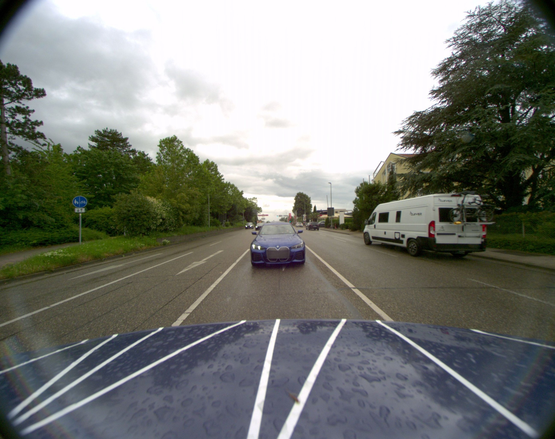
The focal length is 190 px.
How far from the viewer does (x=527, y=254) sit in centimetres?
795

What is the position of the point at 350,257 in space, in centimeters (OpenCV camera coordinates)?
(310, 154, 836)

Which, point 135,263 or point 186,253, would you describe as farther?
point 186,253

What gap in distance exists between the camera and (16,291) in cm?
579

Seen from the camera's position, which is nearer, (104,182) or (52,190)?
(52,190)

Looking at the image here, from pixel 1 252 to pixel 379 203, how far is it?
3011 cm

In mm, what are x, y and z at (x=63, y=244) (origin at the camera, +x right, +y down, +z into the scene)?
(-17746, 1898, 16068)

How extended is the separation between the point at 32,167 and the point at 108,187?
62.4ft

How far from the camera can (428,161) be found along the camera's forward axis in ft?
42.2

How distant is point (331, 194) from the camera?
122 ft

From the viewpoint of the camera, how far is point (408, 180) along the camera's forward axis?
16.5 meters

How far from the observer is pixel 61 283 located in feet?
19.6

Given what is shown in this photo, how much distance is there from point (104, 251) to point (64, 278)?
2.90 meters

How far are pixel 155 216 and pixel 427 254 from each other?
53.6ft

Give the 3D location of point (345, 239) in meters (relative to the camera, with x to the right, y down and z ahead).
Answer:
(5.76, 1.51, 16.65)

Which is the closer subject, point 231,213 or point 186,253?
point 186,253

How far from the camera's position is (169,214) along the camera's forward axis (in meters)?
16.4

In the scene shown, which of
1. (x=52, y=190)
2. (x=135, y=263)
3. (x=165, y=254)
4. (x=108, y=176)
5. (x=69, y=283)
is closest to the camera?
(x=69, y=283)

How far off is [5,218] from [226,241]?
14.6 meters

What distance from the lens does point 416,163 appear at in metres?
15.9

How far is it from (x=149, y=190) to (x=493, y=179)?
2592 centimetres

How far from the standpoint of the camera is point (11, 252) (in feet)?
39.7

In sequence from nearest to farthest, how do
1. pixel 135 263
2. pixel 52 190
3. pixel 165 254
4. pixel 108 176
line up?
pixel 135 263
pixel 165 254
pixel 52 190
pixel 108 176
